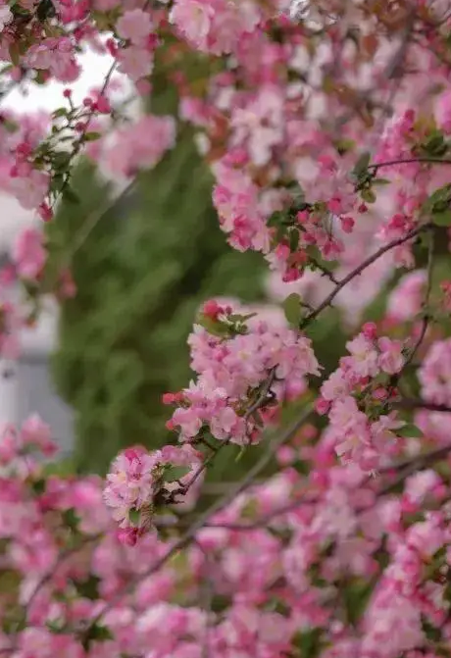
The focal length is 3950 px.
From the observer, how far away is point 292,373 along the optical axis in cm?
609

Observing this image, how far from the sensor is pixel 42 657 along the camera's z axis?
9109 millimetres

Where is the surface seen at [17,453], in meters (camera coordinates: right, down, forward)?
(-0.52, 0.31, 9.93)

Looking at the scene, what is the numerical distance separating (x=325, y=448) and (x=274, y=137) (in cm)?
386

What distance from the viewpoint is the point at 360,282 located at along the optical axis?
423 inches

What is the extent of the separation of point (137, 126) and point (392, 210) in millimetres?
3321

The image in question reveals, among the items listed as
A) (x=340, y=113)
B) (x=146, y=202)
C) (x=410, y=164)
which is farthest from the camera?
(x=146, y=202)

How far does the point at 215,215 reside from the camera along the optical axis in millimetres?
13605

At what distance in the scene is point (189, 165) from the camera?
13756 mm

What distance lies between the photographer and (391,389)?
634 centimetres

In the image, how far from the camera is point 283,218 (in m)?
5.74

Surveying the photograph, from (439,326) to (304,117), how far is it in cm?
515

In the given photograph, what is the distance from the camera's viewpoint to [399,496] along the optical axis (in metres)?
8.98

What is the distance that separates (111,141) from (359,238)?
2876 mm

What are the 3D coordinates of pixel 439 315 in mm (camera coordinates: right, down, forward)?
(412, -26, 7607)

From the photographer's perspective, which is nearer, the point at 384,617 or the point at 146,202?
the point at 384,617

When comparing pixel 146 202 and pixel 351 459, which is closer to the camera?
pixel 351 459

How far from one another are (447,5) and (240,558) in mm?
4257

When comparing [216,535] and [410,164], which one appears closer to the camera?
[410,164]

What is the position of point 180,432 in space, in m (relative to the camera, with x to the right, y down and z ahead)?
(-0.07, 0.16, 6.10)

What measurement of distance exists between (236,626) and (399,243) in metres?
3.19

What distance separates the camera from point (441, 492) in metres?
8.62

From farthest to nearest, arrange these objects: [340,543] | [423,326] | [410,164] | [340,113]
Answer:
[340,543]
[410,164]
[423,326]
[340,113]
